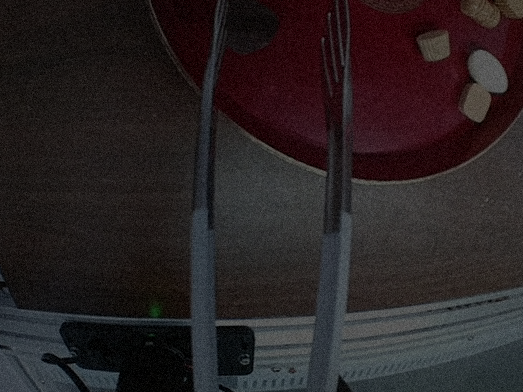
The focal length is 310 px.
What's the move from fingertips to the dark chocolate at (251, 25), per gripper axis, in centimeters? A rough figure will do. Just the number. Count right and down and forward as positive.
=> [-1, -13, 12]
